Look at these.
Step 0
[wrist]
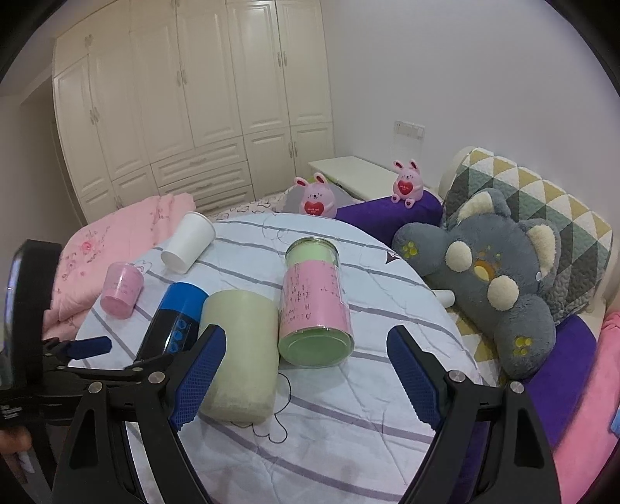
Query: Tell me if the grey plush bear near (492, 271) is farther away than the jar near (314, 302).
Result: Yes.
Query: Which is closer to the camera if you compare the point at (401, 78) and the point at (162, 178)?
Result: point at (401, 78)
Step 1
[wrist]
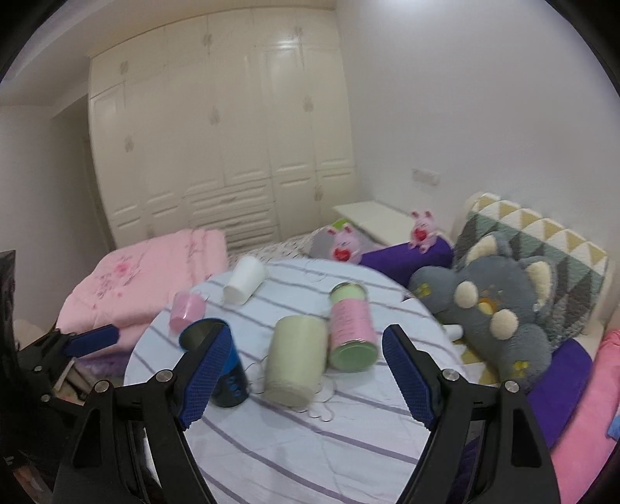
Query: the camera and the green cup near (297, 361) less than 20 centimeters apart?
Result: No.
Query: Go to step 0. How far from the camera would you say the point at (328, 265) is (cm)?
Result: 24
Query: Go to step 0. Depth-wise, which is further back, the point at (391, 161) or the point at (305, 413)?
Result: point at (391, 161)
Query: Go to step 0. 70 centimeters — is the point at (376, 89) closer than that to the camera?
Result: No.
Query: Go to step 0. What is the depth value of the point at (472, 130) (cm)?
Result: 72
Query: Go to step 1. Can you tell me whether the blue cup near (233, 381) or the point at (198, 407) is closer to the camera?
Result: point at (198, 407)
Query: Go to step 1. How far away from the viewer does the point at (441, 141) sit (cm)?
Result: 103
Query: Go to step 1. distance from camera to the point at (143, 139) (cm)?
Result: 145
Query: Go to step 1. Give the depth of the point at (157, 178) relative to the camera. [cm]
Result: 165
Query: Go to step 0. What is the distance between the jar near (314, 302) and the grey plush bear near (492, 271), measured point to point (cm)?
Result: 58
